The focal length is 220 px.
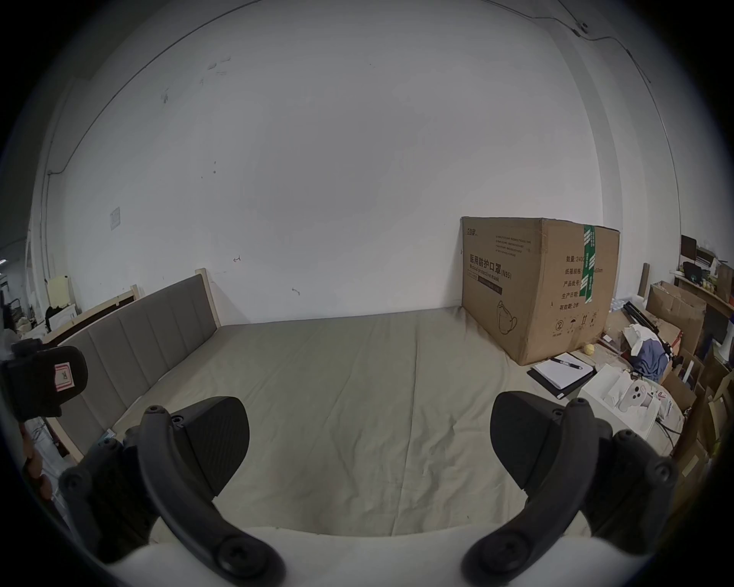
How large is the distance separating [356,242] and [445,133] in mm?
774

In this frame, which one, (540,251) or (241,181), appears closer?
(540,251)

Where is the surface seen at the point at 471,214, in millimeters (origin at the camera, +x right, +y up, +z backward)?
(561, 424, -1035)

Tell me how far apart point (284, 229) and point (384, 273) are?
1.904 feet

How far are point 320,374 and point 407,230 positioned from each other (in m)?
0.792

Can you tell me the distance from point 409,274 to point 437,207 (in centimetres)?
38.7

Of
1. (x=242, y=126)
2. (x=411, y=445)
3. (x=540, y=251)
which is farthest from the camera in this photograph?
(x=242, y=126)

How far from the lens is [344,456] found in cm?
40.4

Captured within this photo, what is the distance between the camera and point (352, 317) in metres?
1.181

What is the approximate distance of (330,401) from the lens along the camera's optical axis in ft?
1.921

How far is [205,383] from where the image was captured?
0.648 meters

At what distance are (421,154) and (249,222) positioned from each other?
98.0 centimetres

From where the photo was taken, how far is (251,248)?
42.88 inches

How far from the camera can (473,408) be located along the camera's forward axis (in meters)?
0.493

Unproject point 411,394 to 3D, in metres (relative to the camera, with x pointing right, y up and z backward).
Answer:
(0.132, -0.293, -0.583)

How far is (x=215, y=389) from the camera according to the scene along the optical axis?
0.617 metres

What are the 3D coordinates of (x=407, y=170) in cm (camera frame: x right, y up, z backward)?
(20.5, 62.2, -97.1)

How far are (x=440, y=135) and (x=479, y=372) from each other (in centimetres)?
111.8

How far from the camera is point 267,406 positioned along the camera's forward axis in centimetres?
56.3

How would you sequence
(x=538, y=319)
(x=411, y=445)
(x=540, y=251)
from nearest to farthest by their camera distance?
(x=411, y=445), (x=540, y=251), (x=538, y=319)

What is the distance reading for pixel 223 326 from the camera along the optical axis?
3.930 feet

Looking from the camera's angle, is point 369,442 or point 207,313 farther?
point 207,313

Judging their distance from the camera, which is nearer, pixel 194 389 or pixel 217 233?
pixel 194 389
